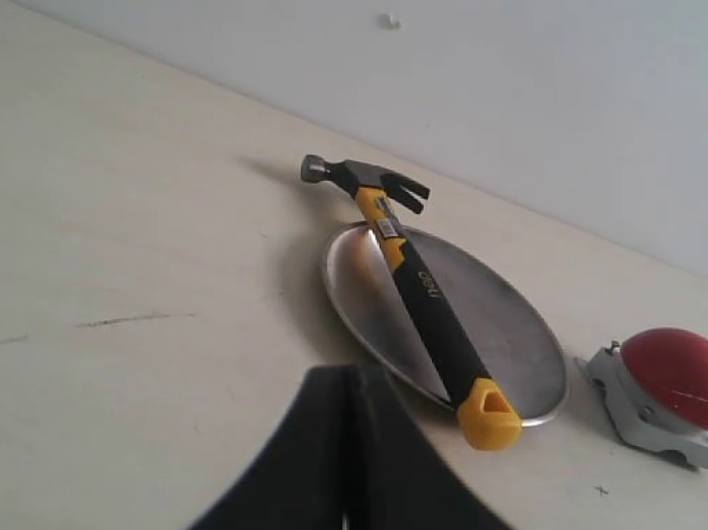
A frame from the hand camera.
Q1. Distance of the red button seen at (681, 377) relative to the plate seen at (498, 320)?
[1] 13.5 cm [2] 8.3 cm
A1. 1

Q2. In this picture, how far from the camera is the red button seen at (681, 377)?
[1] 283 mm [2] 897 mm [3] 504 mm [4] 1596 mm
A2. 3

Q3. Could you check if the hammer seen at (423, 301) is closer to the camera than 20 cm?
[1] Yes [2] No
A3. 2

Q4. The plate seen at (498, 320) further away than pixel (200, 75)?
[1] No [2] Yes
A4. 1

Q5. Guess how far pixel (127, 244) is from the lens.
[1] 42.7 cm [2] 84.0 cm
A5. 1

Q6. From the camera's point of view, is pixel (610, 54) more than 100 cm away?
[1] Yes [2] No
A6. 2

